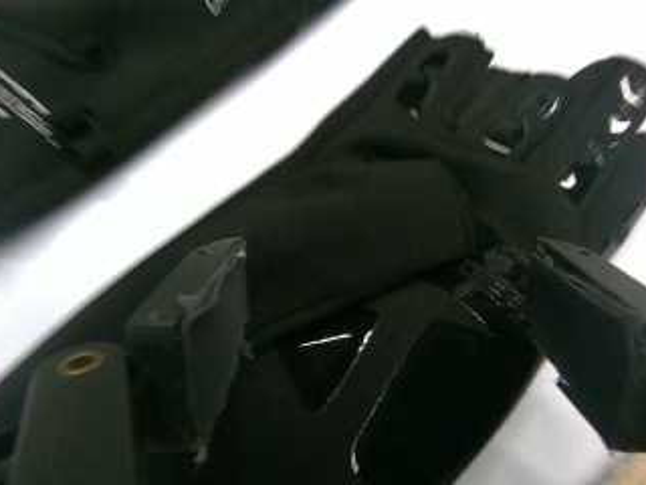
Taking depth into account, what's the distance between the spot at (330, 71) and the spot at (556, 393)?
approximately 5.3 inches
Taking depth into account, what's the distance between the spot at (120, 31) and the spot at (542, 393)?
approximately 6.9 inches
Taking depth into account, what's the distance between the spot at (146, 25) and the spot at (269, 53)?
approximately 1.7 inches
Where along the depth axis is the spot at (330, 71), counting from the camera?
approximately 6.7 inches
